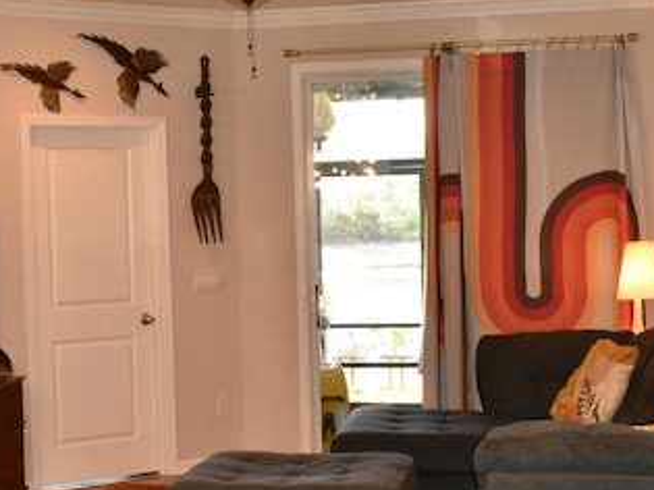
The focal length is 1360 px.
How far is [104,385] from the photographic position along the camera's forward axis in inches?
292

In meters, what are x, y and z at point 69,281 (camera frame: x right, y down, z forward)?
(-1.39, 0.20, 7.27)

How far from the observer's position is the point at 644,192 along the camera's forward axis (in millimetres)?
7427

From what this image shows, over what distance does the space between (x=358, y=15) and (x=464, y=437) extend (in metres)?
2.77

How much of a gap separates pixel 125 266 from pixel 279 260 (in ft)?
2.93

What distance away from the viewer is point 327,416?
7872mm

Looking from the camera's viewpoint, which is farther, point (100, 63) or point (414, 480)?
point (100, 63)

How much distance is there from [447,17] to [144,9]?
1.66 meters

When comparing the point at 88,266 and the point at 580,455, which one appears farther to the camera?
the point at 88,266

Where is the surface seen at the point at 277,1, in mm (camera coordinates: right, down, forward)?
(-270, -1309, 7344)

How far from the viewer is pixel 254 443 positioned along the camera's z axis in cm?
787

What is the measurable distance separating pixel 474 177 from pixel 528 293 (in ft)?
2.28

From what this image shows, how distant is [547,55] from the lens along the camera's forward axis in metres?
7.49

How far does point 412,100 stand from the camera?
7.83 m

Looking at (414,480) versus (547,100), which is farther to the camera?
(547,100)

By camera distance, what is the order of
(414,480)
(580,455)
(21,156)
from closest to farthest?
(580,455)
(414,480)
(21,156)

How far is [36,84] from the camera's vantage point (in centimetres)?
704

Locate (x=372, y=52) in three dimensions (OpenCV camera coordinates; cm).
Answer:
(25, -106, 763)

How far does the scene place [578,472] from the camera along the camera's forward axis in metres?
3.44

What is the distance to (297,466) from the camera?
5290mm

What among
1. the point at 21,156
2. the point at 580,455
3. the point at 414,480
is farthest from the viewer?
the point at 21,156

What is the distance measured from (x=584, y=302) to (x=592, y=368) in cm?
148

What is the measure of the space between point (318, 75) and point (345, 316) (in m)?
1.38
